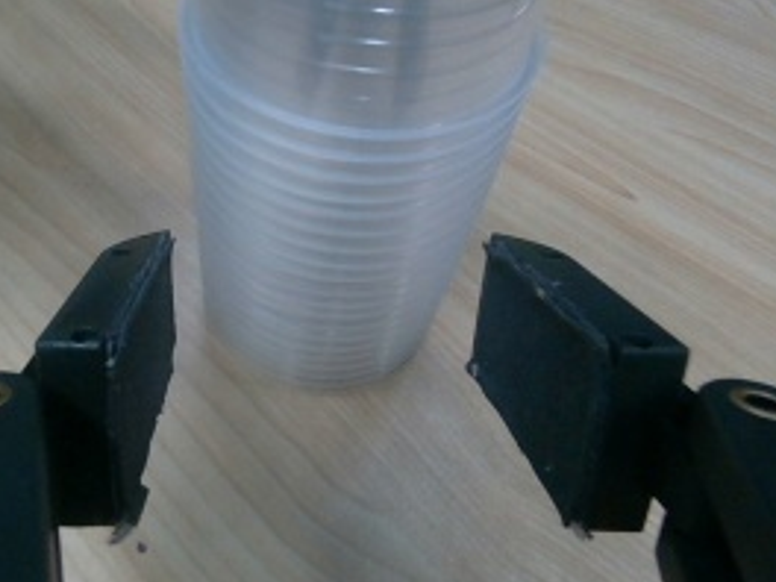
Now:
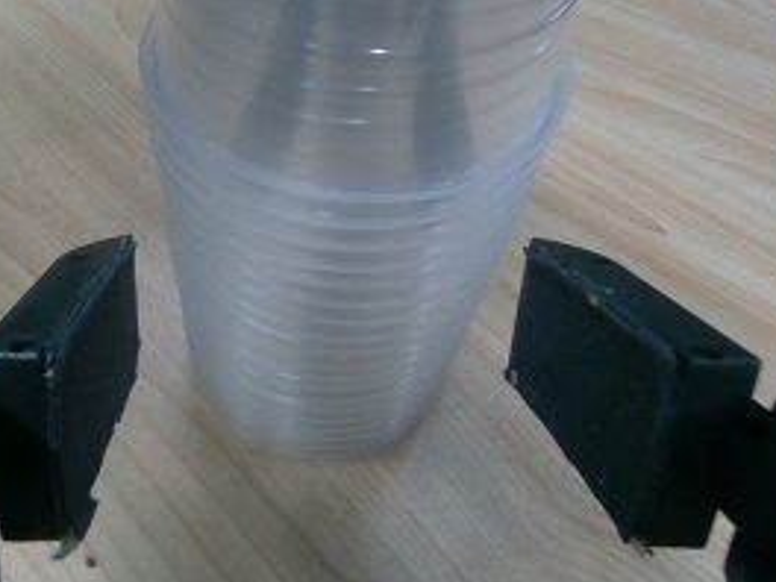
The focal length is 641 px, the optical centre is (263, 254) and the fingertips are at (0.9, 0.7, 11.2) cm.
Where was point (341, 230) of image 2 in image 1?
[348, 163]
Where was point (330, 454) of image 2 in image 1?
[329, 383]
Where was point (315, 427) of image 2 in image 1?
[317, 357]
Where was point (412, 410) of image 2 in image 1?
[403, 343]
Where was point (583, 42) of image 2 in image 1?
[565, 24]
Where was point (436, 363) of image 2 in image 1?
[424, 297]
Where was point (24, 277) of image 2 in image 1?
[51, 231]
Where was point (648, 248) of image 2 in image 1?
[618, 211]
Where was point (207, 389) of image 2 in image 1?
[218, 326]
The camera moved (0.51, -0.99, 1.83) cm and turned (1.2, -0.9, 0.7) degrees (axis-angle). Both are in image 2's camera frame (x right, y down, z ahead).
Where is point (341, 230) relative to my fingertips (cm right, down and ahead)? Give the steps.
Match in image 1: (348, 163)
Lens distortion: small
Corrected for the turn = (348, 163) rotated by (-1.2, 0.9, -0.7) degrees = (357, 175)
Parallax in y = 175 - 230 = -55 px
Pixels from centre = 175 - 254 = -79 px
Depth = (focal length * move down - pixels from centre * move ahead) / parallax = (641 * (-0.99) - (-79) * 1.83) / (-55) = (-634.59 - (-144.57)) / (-55) = -490.02 / (-55) = 8.9 cm
Right of the camera = (x - centre x) * depth / focal length = (341 - 263) * 8.9 / 641 = 1.1 cm
Down from the camera = (y - centre y) * depth / focal length = (230 - 254) * 8.9 / 641 = -0.3 cm
From the fingertips = (right, down, depth) - fingertips = (1.1, -0.3, 8.9) - (0.9, 0.7, 11.2) = (0.2, -1.0, -2.3) cm
Between the fingers? maybe
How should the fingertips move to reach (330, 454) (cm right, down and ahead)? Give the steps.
Match in image 1: (329, 383)
Lens distortion: small
Corrected for the turn = (329, 383) rotated by (-1.2, 0.9, -0.7) degrees = (341, 396)
Parallax in y = 396 - 454 = -58 px
Pixels from centre = 396 - 254 = 142 px
Depth = (focal length * move down - pixels from centre * move ahead) / parallax = (641 * (-0.99) - 142 * 1.83) / (-58) = (-634.59 - 259.86) / (-58) = -894.45 / (-58) = 15.4 cm
Right of the camera = (x - centre x) * depth / focal length = (330 - 263) * 15.4 / 641 = 1.6 cm
Down from the camera = (y - centre y) * depth / focal length = (454 - 254) * 15.4 / 641 = 4.8 cm
From the fingertips = (right, down, depth) - fingertips = (1.6, 4.8, 15.4) - (0.9, 0.7, 11.2) = (0.7, 4.1, 4.2) cm
Between the fingers? no
